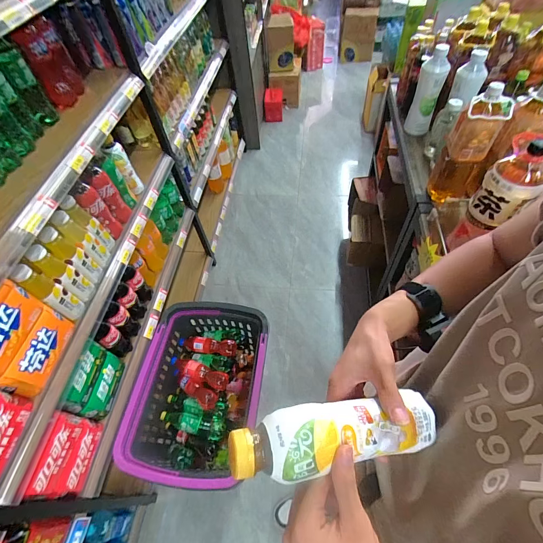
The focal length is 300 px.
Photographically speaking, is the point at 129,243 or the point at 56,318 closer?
the point at 56,318

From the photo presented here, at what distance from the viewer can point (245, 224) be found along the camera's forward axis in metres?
2.14

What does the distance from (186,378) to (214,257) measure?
90.2cm

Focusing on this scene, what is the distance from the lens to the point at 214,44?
165.7cm

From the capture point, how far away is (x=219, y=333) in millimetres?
1327

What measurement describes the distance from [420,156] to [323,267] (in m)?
0.99

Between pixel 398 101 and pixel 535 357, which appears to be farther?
pixel 398 101

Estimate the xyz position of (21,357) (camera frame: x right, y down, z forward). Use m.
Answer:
(-0.543, 0.187, 0.657)

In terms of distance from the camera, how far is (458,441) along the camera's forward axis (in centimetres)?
30.4

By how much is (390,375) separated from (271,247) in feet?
5.76

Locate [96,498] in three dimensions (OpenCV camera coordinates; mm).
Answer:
(-508, 658, 875)

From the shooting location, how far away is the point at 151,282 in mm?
1227

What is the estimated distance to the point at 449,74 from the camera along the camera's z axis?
3.456 feet

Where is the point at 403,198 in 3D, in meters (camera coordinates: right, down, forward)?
(0.603, -0.332, 1.374)

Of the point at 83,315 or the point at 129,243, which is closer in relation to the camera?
the point at 83,315

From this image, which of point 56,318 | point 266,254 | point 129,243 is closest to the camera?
point 56,318

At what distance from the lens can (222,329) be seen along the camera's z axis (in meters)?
1.32

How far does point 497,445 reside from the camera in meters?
0.27

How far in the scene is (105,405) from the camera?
3.090 ft

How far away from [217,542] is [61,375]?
1002 mm

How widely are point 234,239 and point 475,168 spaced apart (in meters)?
1.48

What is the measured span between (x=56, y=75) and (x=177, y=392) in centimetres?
112.2

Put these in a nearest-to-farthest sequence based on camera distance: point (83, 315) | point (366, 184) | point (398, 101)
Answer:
point (83, 315) → point (398, 101) → point (366, 184)
